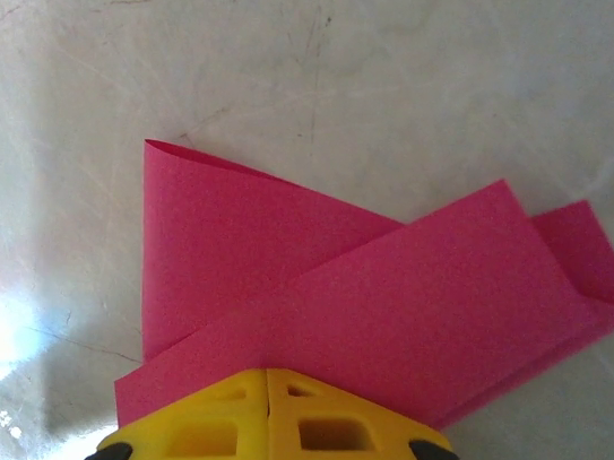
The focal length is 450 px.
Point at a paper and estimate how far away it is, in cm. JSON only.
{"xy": [426, 317], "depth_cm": 6.5}
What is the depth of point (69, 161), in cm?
10.3
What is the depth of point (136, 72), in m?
0.082
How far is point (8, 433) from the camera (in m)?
0.201
